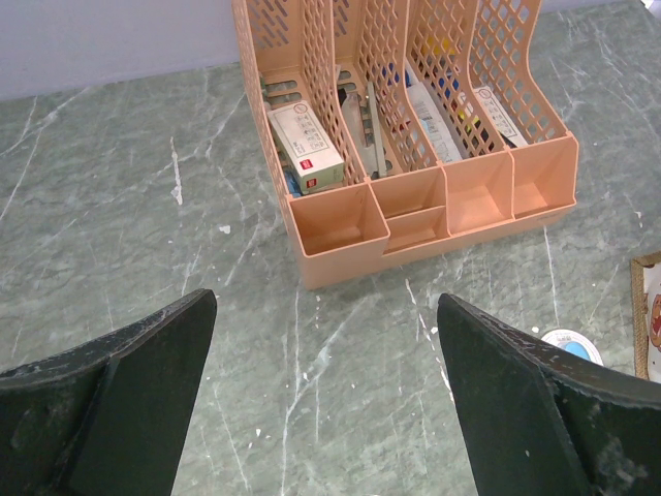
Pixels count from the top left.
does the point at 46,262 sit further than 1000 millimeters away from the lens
Nope.
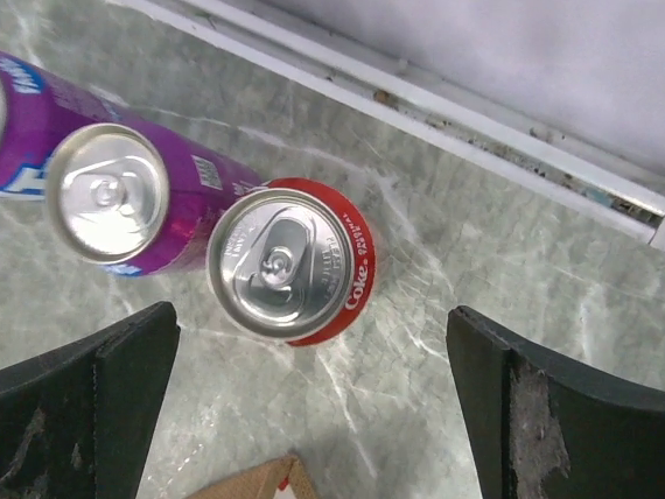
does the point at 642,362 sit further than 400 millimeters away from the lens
Nope.
